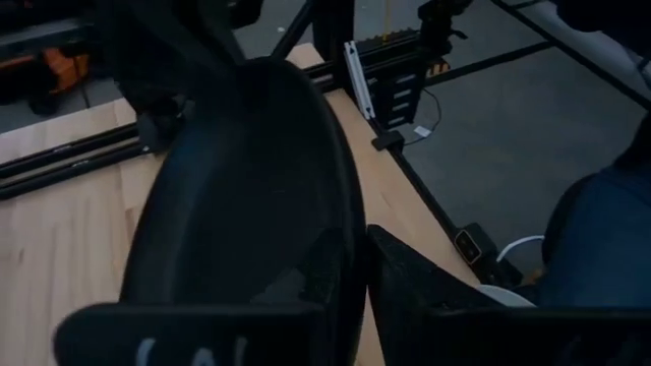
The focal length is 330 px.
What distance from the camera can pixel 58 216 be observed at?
56.8 cm

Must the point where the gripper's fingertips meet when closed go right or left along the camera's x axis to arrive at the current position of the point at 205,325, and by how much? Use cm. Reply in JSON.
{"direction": "left", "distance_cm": 2.3}

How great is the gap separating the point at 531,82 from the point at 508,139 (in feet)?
1.778

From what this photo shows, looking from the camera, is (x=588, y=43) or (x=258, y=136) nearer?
(x=258, y=136)

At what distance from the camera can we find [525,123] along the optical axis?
1.798 metres

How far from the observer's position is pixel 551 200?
150.6 centimetres

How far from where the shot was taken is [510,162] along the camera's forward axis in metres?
1.646

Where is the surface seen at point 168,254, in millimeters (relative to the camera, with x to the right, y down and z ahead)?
(-89, 38, 182)

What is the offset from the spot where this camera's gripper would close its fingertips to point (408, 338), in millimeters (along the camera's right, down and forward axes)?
(7, 12, -42)

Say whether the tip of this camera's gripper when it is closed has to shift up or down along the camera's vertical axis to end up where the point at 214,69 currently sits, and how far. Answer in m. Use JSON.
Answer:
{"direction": "up", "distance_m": 0.086}

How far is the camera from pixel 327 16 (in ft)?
2.027

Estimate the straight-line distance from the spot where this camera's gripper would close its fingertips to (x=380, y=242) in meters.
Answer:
0.020

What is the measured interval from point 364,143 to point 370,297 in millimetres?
557

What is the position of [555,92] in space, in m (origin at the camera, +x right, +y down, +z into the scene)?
(1.352, -0.563, 1.933)

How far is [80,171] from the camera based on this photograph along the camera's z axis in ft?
2.021

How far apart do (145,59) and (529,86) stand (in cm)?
227.9

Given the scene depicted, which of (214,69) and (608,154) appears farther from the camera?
(608,154)

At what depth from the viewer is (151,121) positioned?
593 millimetres

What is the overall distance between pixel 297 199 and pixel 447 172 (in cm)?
160.3

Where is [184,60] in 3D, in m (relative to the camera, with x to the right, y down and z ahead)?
(-0.084, -0.074, 0.192)

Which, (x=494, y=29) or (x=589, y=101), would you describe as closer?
(x=589, y=101)

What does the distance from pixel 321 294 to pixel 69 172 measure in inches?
28.83

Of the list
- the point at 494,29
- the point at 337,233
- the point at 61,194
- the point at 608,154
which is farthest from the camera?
the point at 494,29

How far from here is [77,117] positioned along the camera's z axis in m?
0.702

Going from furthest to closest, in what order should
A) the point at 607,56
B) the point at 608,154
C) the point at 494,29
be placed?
the point at 494,29 → the point at 607,56 → the point at 608,154

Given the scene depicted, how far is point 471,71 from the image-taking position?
2.051 m

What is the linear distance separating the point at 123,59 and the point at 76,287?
459 mm
